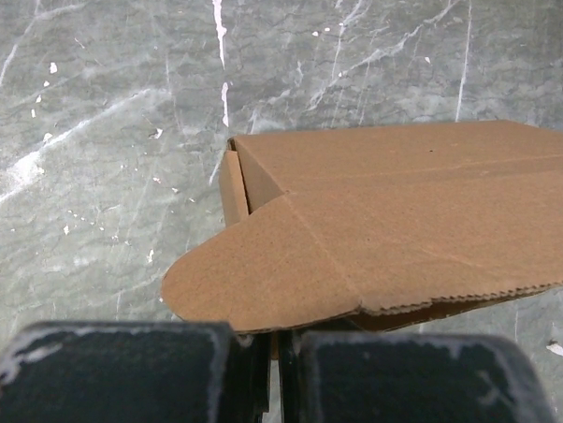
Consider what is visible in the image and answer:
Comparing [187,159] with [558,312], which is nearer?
[187,159]

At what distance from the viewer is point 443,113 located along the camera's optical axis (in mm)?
281

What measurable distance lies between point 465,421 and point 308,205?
7.4cm

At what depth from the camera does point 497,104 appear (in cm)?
29.7

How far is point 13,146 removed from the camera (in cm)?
20.1

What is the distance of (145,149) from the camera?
0.22 m

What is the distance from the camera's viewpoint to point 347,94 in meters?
0.26

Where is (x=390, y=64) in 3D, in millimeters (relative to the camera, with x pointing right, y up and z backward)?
(83, 112, -278)

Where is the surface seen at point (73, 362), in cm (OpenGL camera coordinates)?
(-1.7, -1.3, -3.0)

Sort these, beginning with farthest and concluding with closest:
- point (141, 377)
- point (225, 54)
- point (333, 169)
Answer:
point (225, 54), point (333, 169), point (141, 377)

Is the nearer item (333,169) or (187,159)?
(333,169)

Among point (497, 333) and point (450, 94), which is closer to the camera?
point (497, 333)

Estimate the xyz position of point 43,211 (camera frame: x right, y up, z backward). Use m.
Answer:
(-0.130, 0.000, -0.198)

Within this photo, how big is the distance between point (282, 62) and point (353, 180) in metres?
0.17

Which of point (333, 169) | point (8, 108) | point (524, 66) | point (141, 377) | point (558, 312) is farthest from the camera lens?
point (524, 66)

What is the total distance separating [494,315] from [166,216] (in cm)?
23.1

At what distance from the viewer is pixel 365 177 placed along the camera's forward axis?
0.12 meters

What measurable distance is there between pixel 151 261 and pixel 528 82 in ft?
1.09

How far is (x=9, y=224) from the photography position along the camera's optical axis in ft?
0.63

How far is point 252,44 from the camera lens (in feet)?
0.83

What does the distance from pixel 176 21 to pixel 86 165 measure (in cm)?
11.2

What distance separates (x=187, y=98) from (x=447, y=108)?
0.20 m

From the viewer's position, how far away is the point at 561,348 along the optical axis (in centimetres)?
26.3
